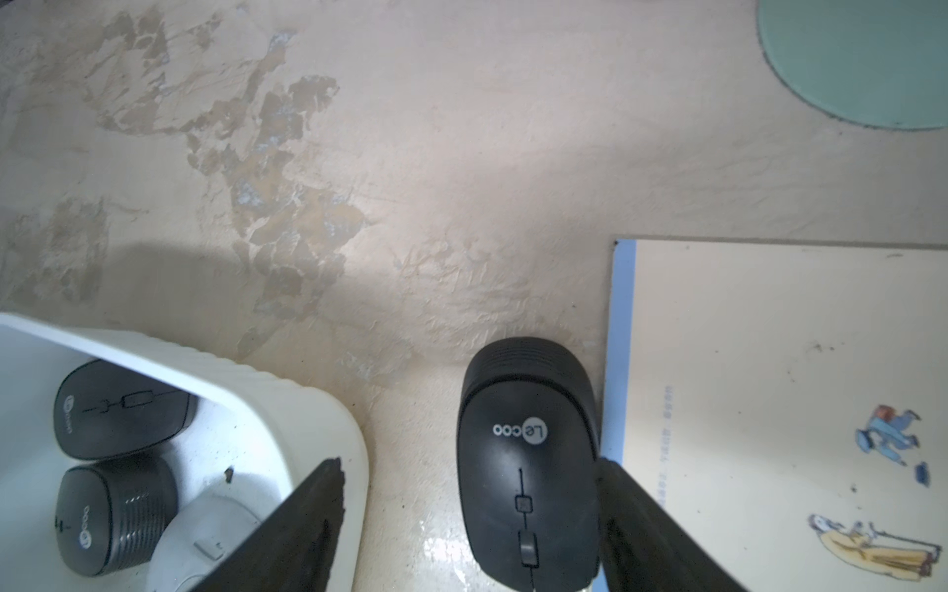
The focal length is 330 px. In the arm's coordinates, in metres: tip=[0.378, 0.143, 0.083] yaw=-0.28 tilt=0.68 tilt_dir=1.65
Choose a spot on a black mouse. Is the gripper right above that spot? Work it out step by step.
Black mouse: at (528, 461)
Where the gripper would land: (497, 447)
Gap right in the picture ≈ 0.012 m
Gap up in the picture ≈ -0.004 m
Picture right, in the arm's axes = (cos(yaw), sin(yaw)) = (cos(-0.28), sin(-0.28)) = (0.961, -0.276)
Picture up, in the arm's axes = (-sin(yaw), cos(yaw)) = (0.276, 0.961)
Move = gap right * picture right + gap up * picture up = 0.012 * (0.961, -0.276) + (-0.004) * (0.276, 0.961) = (0.010, -0.007) m
Goal = tip + move = (0.378, 0.143) + (0.010, -0.007) = (0.388, 0.136) m
Distance to move = sqrt(0.010^2 + (-0.007)^2) = 0.012 m
Lined up (within 0.02 m)? 0.012 < 0.02, so yes
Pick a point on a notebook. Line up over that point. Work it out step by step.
Notebook: at (769, 359)
Where the gripper would land: (497, 447)
Gap right in the picture ≈ 0.104 m
Gap up in the picture ≈ 0.032 m
Picture right, in the arm's axes = (cos(yaw), sin(yaw)) = (cos(-0.28), sin(-0.28)) = (0.961, -0.276)
Picture up, in the arm's axes = (-sin(yaw), cos(yaw)) = (0.276, 0.961)
Move = gap right * picture right + gap up * picture up = 0.104 * (0.961, -0.276) + 0.032 * (0.276, 0.961) = (0.109, 0.002) m
Goal = tip + move = (0.378, 0.143) + (0.109, 0.002) = (0.487, 0.145) m
Distance to move = sqrt(0.109^2 + 0.002^2) = 0.109 m
Lined up before moving (within 0.02 m)? 0.109 >= 0.02, so no
